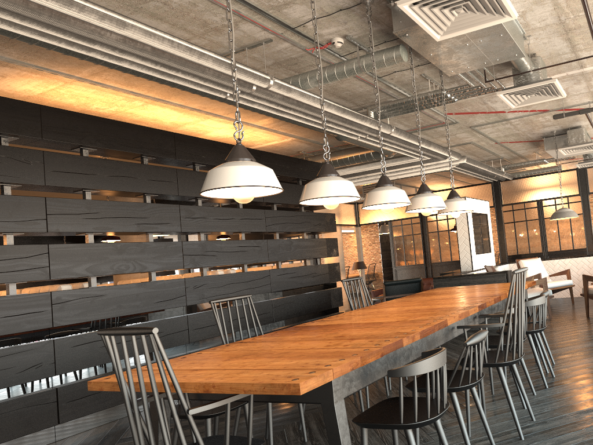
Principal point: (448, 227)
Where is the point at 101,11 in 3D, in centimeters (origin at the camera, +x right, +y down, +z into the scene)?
(-199, -123, 276)

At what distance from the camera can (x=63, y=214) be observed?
4053 mm

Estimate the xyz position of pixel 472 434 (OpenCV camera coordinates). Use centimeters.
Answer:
(15, 133, 311)

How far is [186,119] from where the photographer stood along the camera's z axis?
5815 mm

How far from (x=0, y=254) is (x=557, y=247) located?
33.4ft

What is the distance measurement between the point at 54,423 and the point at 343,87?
3.94 metres

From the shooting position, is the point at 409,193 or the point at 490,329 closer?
the point at 490,329

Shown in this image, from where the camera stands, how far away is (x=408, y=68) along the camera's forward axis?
4.95m

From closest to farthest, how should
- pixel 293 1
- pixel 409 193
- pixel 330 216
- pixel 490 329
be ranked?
1. pixel 293 1
2. pixel 490 329
3. pixel 330 216
4. pixel 409 193

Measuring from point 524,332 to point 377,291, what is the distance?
8030 millimetres

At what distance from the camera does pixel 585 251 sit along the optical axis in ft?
37.9

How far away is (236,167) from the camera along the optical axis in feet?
6.92

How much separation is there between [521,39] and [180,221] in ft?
12.8

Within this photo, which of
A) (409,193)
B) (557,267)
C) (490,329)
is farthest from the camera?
(409,193)

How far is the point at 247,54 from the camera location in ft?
14.0

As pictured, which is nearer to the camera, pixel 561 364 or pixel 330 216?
pixel 561 364

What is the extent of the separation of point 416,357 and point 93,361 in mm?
3319

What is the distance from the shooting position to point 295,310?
6.51 meters

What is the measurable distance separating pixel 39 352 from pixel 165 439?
3002 millimetres

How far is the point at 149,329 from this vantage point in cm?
168

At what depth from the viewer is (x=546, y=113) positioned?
7.22 metres

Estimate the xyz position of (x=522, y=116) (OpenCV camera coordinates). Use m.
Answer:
(1.09, -1.67, 7.23)

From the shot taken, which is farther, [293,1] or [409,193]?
[409,193]
